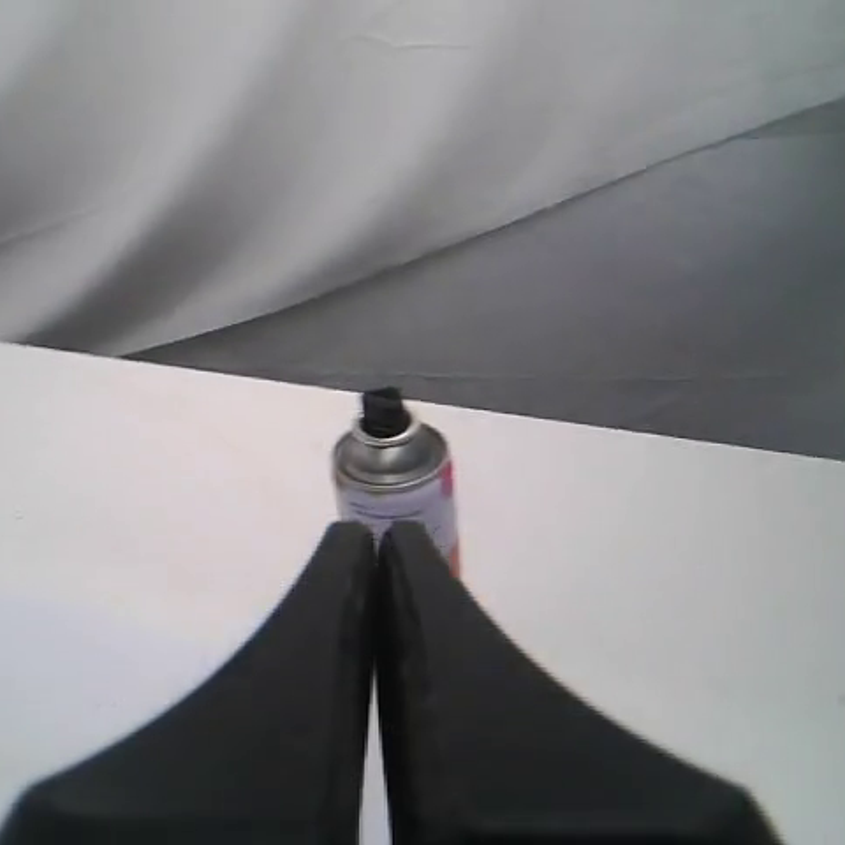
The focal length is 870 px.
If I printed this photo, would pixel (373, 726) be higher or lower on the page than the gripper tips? lower
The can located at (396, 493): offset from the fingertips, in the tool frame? right: 0.7 in, down: 4.3 in, forward: 9.9 in
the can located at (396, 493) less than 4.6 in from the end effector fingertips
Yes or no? no
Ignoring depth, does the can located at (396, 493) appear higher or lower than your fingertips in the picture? higher
